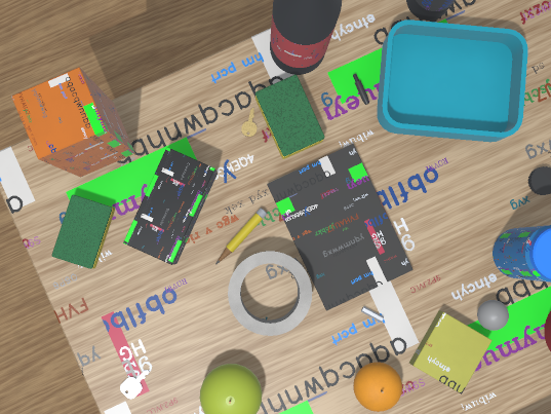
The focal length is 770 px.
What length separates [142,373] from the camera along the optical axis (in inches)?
39.83

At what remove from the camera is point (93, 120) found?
827 millimetres

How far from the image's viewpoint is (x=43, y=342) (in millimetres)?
1901

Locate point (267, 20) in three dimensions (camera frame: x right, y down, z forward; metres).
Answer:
(-0.021, -0.474, 1.963)

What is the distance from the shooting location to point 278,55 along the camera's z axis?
990 millimetres

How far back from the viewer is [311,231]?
3.350ft

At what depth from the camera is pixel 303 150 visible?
103.2cm

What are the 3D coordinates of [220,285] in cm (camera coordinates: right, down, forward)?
(-7.4, 10.4, 102.4)

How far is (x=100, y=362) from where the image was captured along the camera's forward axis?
3.326 feet

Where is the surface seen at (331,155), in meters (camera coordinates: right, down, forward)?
(0.075, -0.068, 1.027)

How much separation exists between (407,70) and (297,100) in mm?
162

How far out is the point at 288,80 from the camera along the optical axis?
1006 millimetres

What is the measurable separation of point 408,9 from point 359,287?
381 mm

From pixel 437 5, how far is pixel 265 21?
1.024 m

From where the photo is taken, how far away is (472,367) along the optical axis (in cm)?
100.0

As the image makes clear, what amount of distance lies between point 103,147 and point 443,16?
493 millimetres
